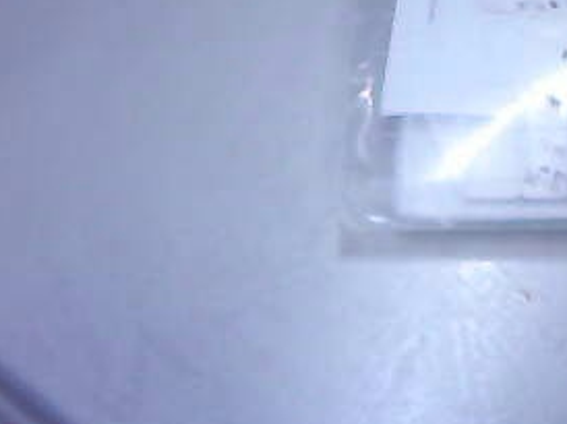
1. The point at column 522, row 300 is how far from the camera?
Approximately 15.9 centimetres.
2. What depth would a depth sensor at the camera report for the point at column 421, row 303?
I'd estimate 16.2 centimetres.
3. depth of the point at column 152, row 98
19.4 centimetres, roughly.
